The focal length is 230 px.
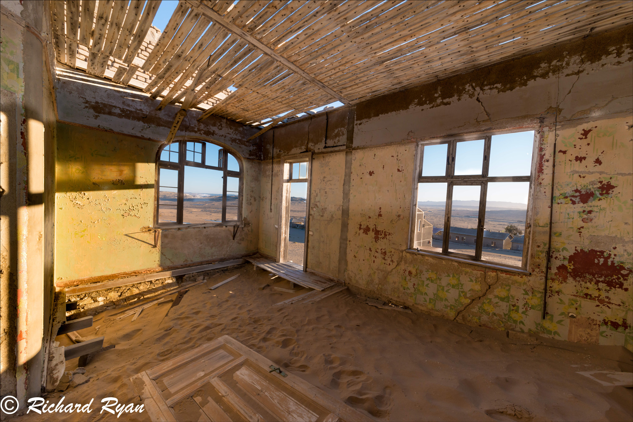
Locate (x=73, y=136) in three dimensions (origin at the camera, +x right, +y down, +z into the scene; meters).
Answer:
(-4.18, -1.27, 3.95)

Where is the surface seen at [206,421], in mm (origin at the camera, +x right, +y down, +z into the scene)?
(-859, 1642, 1790)

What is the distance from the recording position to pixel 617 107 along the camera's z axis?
8.16ft

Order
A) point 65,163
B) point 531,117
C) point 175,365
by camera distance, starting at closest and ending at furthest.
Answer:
1. point 175,365
2. point 531,117
3. point 65,163

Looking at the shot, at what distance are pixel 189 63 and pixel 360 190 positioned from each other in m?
3.43

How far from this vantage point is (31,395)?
1.86 meters

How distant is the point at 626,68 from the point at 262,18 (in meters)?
3.92

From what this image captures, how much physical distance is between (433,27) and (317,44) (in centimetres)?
129

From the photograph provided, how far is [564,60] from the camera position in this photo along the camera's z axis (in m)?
2.74

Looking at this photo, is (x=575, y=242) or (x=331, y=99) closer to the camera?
(x=575, y=242)

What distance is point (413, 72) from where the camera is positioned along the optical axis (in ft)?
11.1

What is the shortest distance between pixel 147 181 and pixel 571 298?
6964 mm

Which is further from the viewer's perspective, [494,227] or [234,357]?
[494,227]

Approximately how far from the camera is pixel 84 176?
4.07 metres

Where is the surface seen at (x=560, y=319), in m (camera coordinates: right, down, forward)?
(2.94, 1.31, 2.78)

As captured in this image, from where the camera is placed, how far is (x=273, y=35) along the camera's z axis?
2709 millimetres

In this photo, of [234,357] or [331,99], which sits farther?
[331,99]

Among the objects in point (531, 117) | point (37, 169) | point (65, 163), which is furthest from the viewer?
point (65, 163)

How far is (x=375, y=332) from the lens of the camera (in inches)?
128

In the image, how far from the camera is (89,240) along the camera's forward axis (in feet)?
13.8

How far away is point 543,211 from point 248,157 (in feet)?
19.7

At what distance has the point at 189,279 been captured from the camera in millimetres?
5344

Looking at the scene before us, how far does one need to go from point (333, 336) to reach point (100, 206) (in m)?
4.71
